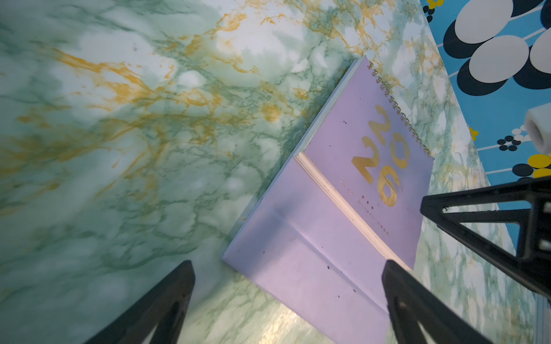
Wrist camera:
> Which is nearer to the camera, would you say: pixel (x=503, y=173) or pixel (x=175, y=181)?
pixel (x=175, y=181)
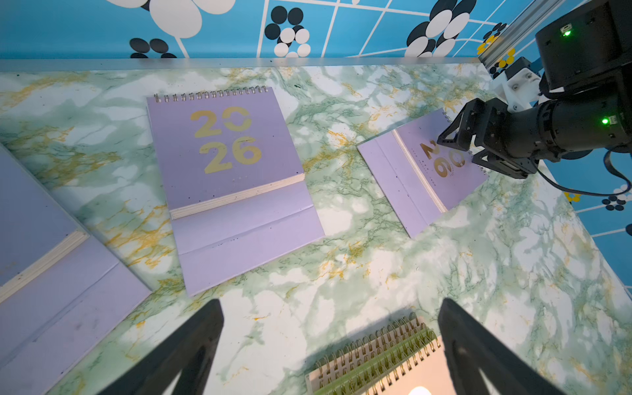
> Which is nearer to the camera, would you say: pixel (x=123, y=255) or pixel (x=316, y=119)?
pixel (x=123, y=255)
